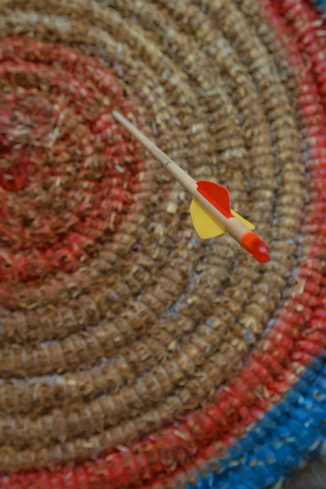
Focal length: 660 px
Prompt: will need to grip the wooden arrow shaft, how wide is it
Reply in plain English.
Response: Just about 8 mm.

Prompt: Determine the physical width of the red plastic fletching @ (216, 196). Reply in plain English.
Response: About 14 mm.

